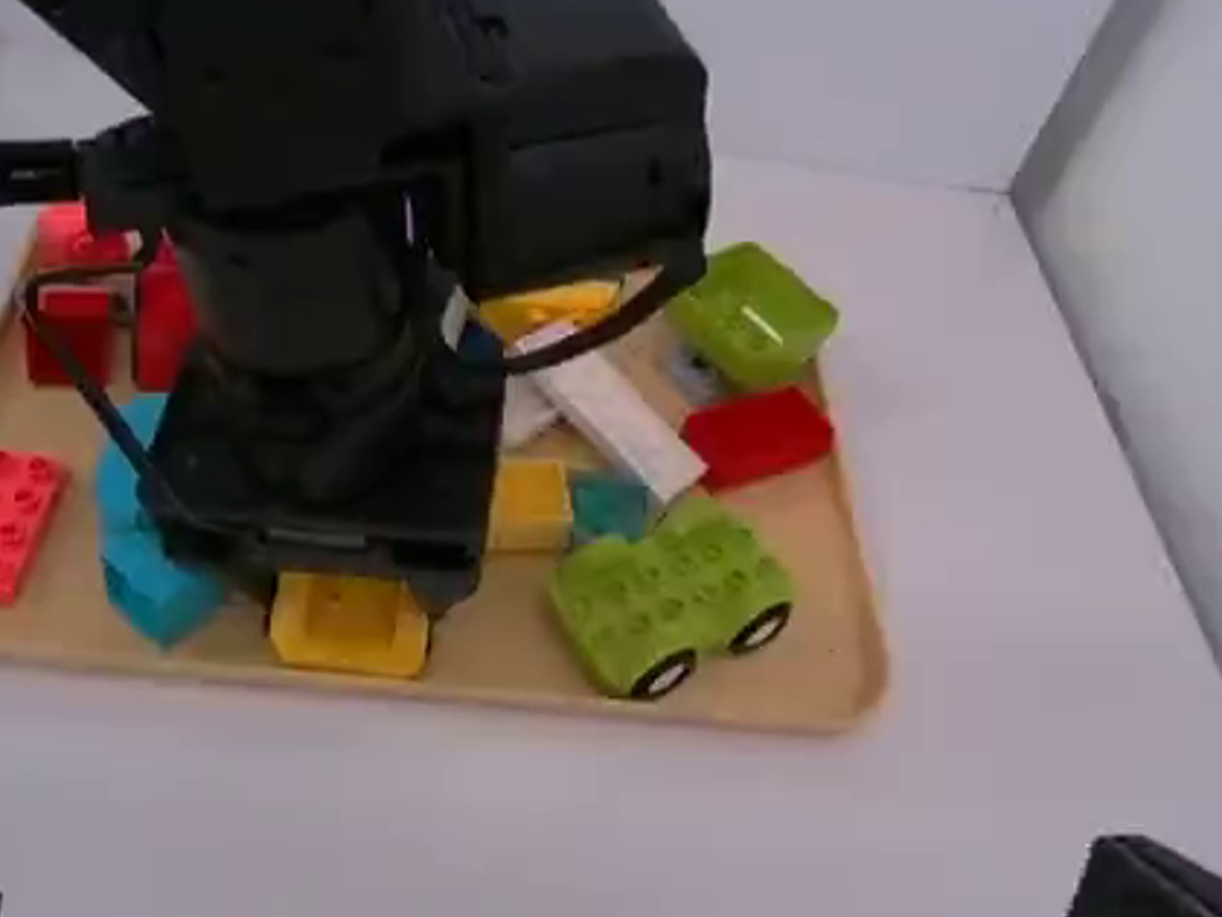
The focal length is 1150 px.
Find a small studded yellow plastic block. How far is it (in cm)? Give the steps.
Location: (330, 621)
Edges: (271, 616), (430, 632)
Apparent size = sqrt((430 - 271)^2 + (632 - 616)^2) = 160 px
Real size: about 5.7 cm
Depth = focal length * real size / apparent size = 1150 * 5.7 / 160 = 41.0 cm
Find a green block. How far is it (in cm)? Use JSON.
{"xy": [749, 315], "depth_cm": 54.0}
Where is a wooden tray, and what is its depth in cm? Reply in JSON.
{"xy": [813, 679], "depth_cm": 45.7}
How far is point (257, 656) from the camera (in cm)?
42.1
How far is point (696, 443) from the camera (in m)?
0.506
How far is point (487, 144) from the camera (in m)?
0.249
